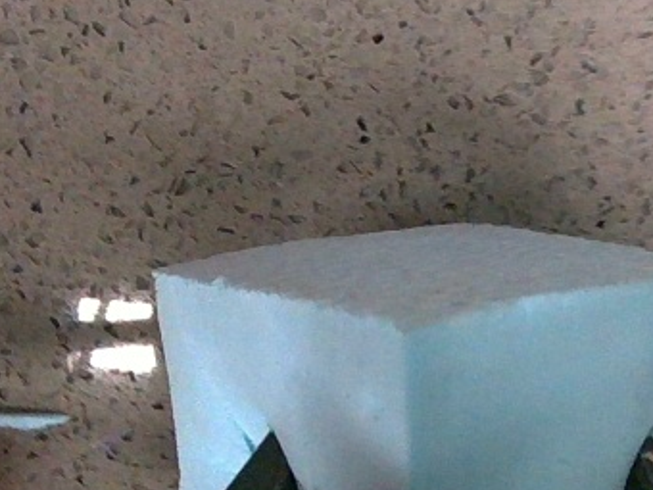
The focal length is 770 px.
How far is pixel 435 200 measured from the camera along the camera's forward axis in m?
0.144

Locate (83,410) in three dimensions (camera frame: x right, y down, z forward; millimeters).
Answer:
(-45, 31, 143)

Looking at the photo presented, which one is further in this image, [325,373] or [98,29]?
[98,29]

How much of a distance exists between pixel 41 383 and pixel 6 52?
0.058m

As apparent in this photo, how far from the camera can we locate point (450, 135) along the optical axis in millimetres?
144

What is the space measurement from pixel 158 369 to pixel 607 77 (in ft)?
0.333

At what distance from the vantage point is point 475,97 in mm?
144

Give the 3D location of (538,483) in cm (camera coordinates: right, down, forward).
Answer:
(2.2, 2.4, 7.5)

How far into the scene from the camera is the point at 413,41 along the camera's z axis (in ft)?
0.464

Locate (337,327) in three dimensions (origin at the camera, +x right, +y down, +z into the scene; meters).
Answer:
(0.001, 0.008, 0.073)

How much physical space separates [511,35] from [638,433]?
0.279 ft

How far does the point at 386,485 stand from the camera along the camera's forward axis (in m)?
0.069

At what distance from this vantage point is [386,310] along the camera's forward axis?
70 mm

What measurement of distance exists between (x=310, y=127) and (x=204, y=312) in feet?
0.180

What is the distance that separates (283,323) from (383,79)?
0.240ft

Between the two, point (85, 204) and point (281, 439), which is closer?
point (281, 439)

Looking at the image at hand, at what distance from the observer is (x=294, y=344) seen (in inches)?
3.13

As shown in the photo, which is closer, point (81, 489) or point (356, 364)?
point (356, 364)

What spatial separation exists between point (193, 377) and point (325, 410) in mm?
33

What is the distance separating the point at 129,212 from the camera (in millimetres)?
141

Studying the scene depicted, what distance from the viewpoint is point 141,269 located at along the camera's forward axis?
0.142 metres
